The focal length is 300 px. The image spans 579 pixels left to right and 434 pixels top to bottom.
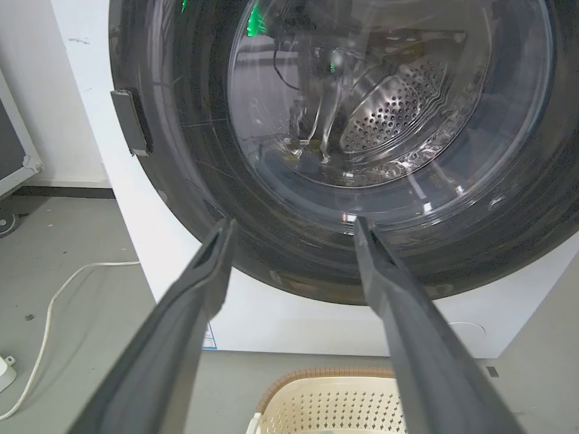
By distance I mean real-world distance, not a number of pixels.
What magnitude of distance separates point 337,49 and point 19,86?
101.4 centimetres

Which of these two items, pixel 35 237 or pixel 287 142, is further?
pixel 35 237

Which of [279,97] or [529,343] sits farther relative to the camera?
[529,343]

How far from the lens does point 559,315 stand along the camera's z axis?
2.054ft

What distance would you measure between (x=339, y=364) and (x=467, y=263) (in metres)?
0.323

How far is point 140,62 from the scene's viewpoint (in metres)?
0.250

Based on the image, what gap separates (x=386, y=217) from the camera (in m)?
0.367

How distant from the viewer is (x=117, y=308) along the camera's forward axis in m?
0.682

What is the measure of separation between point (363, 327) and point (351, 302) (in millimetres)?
129

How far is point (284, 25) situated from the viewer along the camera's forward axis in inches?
10.68

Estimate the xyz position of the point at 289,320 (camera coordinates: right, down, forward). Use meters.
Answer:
(0.000, 0.169, 0.485)

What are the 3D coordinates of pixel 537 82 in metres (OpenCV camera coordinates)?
(0.238, -0.130, 0.262)

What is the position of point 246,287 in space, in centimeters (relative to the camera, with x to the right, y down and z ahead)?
(-6.4, 10.6, 44.4)

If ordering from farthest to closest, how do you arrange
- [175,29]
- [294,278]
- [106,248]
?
[106,248] > [294,278] > [175,29]

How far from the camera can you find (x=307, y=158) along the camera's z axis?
359 millimetres

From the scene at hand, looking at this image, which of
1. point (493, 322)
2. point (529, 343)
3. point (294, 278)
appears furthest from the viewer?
point (529, 343)

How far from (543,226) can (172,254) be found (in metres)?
0.450

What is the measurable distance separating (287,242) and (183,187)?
13.2 cm

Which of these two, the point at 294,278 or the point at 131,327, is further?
the point at 131,327

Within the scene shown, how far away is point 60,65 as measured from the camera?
0.797 m

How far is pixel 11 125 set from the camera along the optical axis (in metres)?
0.836

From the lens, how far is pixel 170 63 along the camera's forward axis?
10.08 inches

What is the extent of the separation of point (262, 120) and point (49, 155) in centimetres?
100.3
